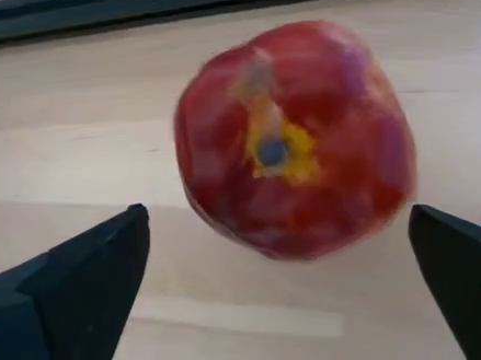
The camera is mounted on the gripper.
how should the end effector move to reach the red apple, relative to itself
Right by 3 millimeters; up by 26 millimeters; back by 9 millimeters
